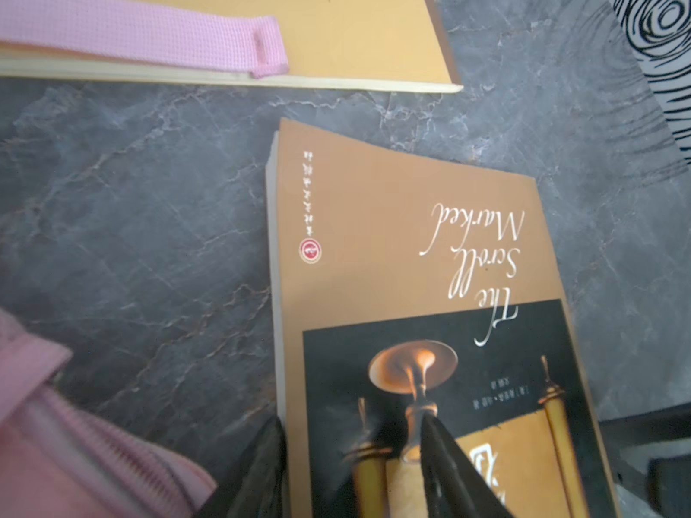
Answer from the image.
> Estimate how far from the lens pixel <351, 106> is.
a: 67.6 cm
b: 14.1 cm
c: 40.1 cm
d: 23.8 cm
b
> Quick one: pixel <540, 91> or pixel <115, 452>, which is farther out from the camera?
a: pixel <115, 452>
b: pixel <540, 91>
b
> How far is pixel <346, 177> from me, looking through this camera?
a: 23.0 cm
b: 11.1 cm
b
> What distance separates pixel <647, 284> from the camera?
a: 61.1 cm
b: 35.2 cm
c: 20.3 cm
c
